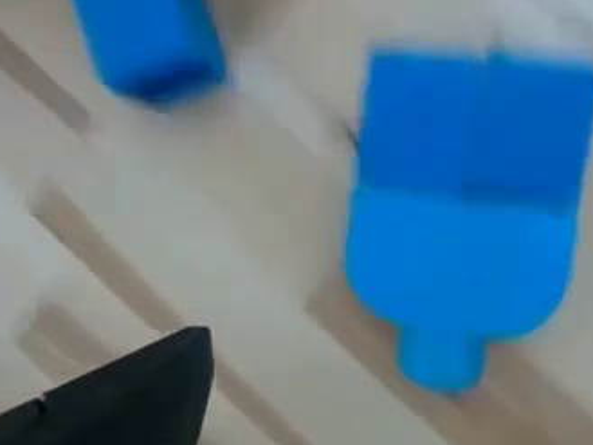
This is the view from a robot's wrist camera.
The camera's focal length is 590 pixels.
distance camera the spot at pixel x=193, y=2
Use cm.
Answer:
19.8 cm
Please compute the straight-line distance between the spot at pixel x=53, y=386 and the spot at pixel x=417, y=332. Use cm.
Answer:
14.5 cm
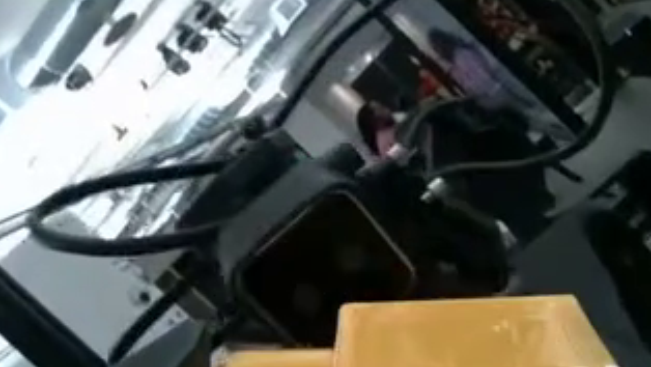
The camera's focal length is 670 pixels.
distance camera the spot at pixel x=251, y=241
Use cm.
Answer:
19.7 cm
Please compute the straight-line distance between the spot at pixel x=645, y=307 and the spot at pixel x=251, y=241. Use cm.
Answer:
10.7 cm
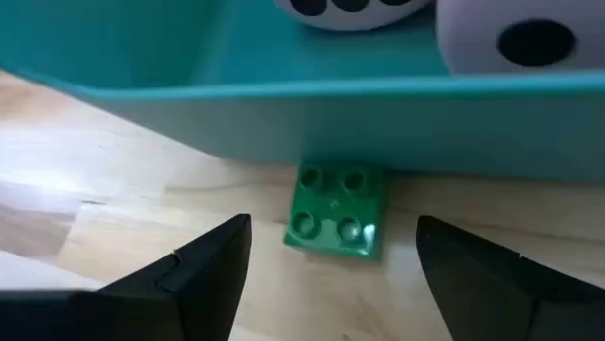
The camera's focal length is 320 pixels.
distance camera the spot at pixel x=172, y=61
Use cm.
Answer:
16.8 cm
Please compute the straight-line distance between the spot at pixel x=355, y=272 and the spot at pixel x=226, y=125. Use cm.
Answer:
7.1 cm
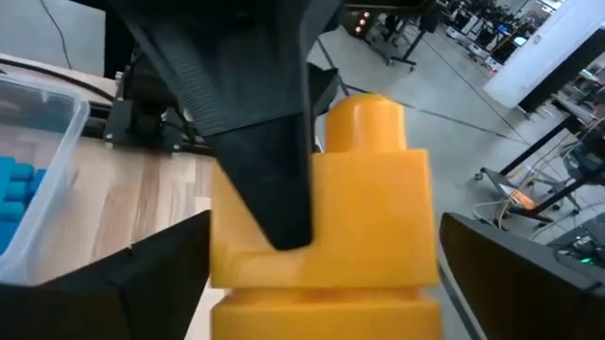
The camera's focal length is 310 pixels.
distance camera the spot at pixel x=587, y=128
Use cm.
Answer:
224.9 cm
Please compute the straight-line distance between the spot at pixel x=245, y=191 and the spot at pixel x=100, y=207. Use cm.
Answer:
46.8 cm
